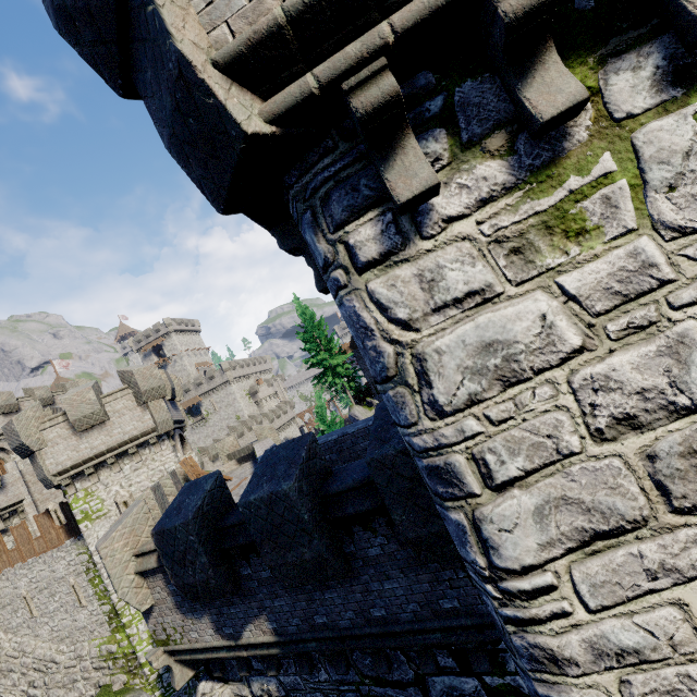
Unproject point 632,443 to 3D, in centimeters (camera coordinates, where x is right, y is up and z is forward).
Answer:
(192, -64, 236)

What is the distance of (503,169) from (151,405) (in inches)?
774

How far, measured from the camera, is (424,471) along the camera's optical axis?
9.39 ft

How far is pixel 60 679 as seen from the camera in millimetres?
19406

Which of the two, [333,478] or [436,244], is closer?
[436,244]

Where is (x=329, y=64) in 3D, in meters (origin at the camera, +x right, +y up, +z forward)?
(-0.12, 1.79, 2.20)

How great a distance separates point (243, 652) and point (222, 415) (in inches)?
2554

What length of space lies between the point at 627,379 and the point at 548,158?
1589 millimetres

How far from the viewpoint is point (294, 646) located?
710 centimetres

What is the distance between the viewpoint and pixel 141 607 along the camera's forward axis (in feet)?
27.6

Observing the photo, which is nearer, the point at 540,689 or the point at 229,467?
the point at 540,689

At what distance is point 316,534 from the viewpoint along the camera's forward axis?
18.8 feet

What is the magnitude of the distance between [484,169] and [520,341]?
1235 millimetres

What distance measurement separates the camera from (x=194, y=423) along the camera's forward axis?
68.9 meters

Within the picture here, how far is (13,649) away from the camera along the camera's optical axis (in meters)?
20.2

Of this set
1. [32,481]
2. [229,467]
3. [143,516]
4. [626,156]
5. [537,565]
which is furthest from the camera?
[32,481]

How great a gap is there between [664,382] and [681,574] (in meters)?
1.30

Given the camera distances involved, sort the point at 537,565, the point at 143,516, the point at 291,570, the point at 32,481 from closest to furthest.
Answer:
the point at 537,565, the point at 291,570, the point at 143,516, the point at 32,481

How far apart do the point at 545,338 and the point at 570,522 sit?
4.29 feet

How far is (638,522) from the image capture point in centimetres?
237

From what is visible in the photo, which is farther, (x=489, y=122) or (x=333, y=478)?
(x=333, y=478)

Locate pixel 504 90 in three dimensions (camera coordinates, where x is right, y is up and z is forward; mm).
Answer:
(1076, 1774, 2400)

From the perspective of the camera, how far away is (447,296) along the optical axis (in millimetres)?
2533
